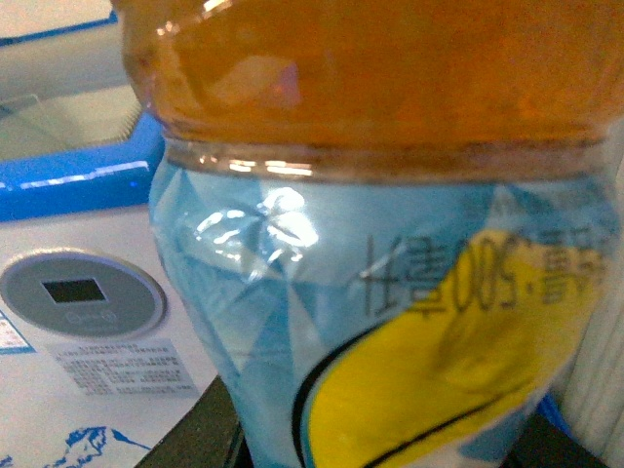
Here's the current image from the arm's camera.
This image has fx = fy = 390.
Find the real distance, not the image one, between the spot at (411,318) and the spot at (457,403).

21 mm

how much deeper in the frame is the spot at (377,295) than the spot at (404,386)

21 mm

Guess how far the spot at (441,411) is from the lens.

78 mm

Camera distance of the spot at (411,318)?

91 mm

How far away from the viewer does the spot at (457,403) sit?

78 mm

